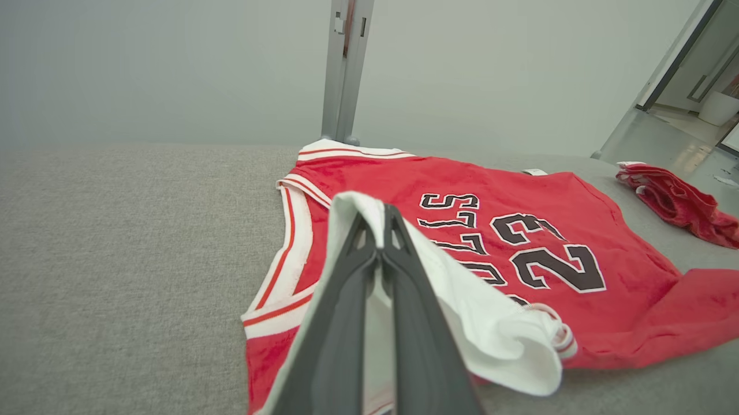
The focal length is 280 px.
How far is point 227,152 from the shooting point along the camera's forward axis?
1.107 feet

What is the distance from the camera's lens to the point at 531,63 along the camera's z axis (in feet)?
2.367

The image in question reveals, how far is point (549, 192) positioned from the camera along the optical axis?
14.61 inches

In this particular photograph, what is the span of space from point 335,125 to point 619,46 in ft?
2.723

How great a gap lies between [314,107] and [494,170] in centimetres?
43.2

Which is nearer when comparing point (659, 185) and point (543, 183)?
point (543, 183)

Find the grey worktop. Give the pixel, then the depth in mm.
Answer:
(116,260), 195 mm

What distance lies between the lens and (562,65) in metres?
0.750

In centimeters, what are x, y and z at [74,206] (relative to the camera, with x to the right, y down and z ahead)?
(-25.1, 0.7, 22.7)

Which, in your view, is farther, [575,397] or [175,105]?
[175,105]

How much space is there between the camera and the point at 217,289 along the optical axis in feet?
0.630

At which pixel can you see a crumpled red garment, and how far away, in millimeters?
(681, 202), 378 millimeters

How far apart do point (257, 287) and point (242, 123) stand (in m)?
0.525

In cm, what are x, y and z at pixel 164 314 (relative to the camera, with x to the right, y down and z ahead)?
(-12.9, 7.4, 17.3)

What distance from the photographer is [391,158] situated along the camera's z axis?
341 mm

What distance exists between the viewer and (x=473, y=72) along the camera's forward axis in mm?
697

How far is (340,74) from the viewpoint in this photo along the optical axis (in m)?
0.618

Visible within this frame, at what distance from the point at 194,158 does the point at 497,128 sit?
31.04 inches

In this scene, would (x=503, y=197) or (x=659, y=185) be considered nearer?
(x=503, y=197)
